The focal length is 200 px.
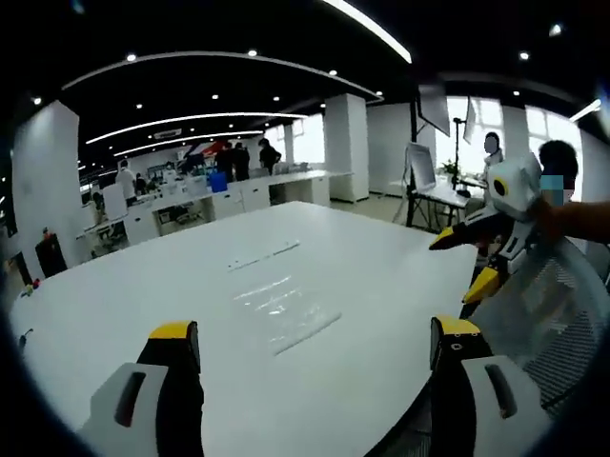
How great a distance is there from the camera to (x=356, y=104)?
413.3 centimetres

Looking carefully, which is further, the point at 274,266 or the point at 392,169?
the point at 392,169

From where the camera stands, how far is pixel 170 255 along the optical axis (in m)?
0.689

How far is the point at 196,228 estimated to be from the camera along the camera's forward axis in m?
1.020

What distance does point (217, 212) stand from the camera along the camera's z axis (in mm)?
2401

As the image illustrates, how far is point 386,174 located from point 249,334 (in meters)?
5.297

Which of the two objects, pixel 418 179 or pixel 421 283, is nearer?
pixel 421 283

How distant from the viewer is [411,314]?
1.221 ft

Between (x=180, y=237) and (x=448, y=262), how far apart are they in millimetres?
1175

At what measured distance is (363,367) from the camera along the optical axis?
0.272 m

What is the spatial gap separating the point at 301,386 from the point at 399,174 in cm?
521.1

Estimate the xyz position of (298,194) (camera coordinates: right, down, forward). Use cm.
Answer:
(-23.4, -66.0, 369.9)

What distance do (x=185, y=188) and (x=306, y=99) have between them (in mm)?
4158

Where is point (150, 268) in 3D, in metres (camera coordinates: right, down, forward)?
(-0.618, 0.144, 0.583)

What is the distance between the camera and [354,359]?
0.289m

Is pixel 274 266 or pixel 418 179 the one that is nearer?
pixel 274 266

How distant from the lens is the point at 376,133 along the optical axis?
4746mm

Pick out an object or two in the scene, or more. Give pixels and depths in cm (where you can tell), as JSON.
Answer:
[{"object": "large white round-edged table", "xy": [362, 257], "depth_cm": 63.3}, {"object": "white mesh-backed chair", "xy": [554, 315]}]
